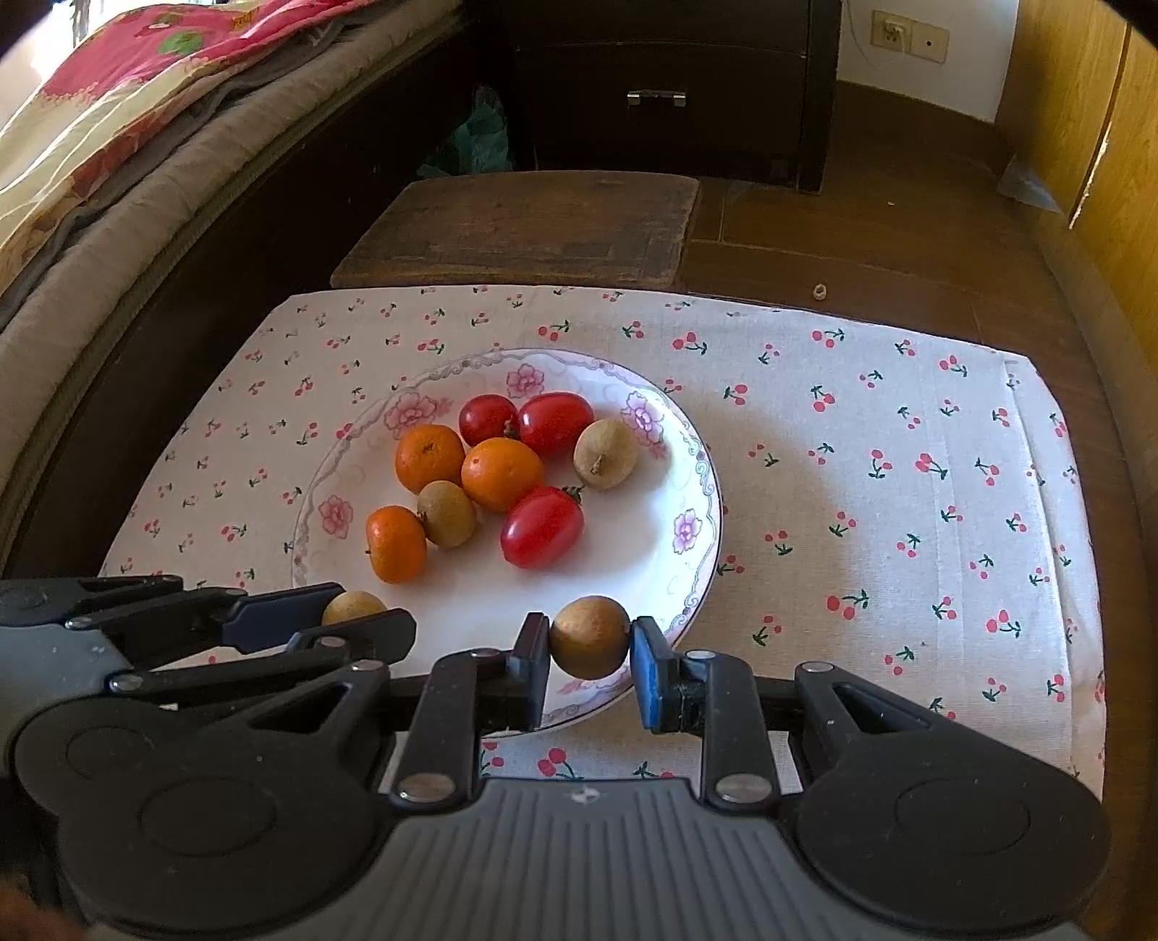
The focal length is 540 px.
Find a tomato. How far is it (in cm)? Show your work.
Position in the image: (544, 524)
Opposite edges: (505, 558), (577, 497)
Size in the image = sqrt((577 - 505)**2 + (558 - 497)**2) = 94 px
True size ~ 3.9 cm
Depth = focal length * true size / size in the image = 540 * 3.9 / 94 = 22.4 cm
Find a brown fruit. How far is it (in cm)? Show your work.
Position in the image: (588, 638)
Opposite edges: (589, 596), (589, 680)
Size in the image = 680 - 596 = 84 px
True size ~ 2.2 cm
Depth = focal length * true size / size in the image = 540 * 2.2 / 84 = 14.1 cm
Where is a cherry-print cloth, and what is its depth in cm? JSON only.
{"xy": [906, 537], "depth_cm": 21.6}
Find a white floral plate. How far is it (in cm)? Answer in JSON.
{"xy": [649, 543], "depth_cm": 22.4}
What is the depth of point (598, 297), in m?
0.317
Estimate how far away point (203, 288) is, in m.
0.343
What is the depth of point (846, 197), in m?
0.748
